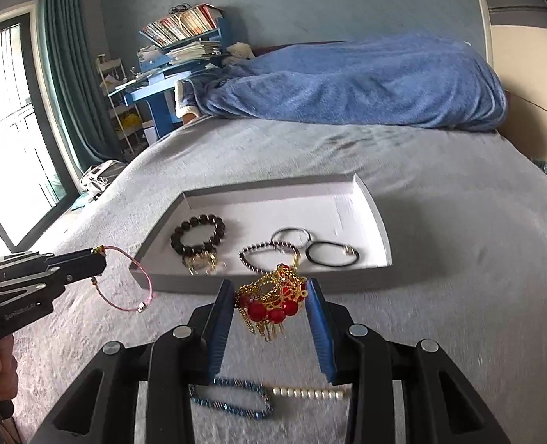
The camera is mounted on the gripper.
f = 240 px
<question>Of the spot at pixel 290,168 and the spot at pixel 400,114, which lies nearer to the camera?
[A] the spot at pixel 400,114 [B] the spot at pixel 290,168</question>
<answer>[B] the spot at pixel 290,168</answer>
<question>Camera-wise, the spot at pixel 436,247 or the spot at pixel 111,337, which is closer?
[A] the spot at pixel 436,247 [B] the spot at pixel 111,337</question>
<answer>[B] the spot at pixel 111,337</answer>
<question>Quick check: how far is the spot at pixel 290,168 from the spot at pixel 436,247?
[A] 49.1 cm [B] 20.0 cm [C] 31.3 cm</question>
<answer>[C] 31.3 cm</answer>
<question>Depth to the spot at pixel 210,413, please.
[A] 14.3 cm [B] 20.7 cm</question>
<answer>[A] 14.3 cm</answer>
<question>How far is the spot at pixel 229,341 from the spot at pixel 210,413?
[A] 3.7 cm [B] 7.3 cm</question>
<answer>[B] 7.3 cm</answer>
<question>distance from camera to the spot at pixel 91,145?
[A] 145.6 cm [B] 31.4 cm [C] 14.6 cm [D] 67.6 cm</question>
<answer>[A] 145.6 cm</answer>
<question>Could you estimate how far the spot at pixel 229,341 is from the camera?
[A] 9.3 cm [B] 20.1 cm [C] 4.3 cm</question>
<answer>[B] 20.1 cm</answer>
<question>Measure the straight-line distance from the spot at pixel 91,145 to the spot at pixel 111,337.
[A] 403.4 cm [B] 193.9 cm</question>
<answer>[B] 193.9 cm</answer>
